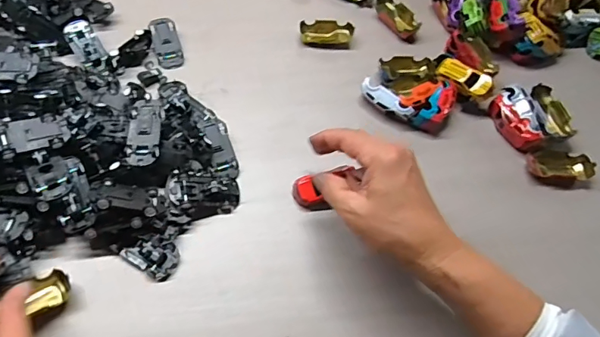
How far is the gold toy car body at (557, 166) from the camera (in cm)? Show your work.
Edges: (526, 163), (596, 167)
True span ≈ 7.1 cm
Span in the image = sqrt((596 - 526)^2 + (167 - 163)^2) = 70 px
Focal length ≈ 470 px
Depth = focal length * true span / span in the image = 470 * 7.1 / 70 = 47.7 cm
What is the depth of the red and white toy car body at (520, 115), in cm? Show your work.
Edges: (497, 92), (539, 146)
True span ≈ 7.2 cm
Span in the image = sqrt((539 - 497)^2 + (146 - 92)^2) = 68 px
Depth = focal length * true span / span in the image = 470 * 7.2 / 68 = 49.8 cm
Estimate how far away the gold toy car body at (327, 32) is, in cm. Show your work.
Edges: (299, 32), (353, 35)
True span ≈ 6.5 cm
Span in the image = sqrt((353 - 299)^2 + (35 - 32)^2) = 54 px
Depth = focal length * true span / span in the image = 470 * 6.5 / 54 = 56.6 cm
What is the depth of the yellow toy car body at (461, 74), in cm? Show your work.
Edges: (435, 61), (493, 90)
True span ≈ 7.1 cm
Span in the image = sqrt((493 - 435)^2 + (90 - 61)^2) = 65 px
Depth = focal length * true span / span in the image = 470 * 7.1 / 65 = 51.3 cm
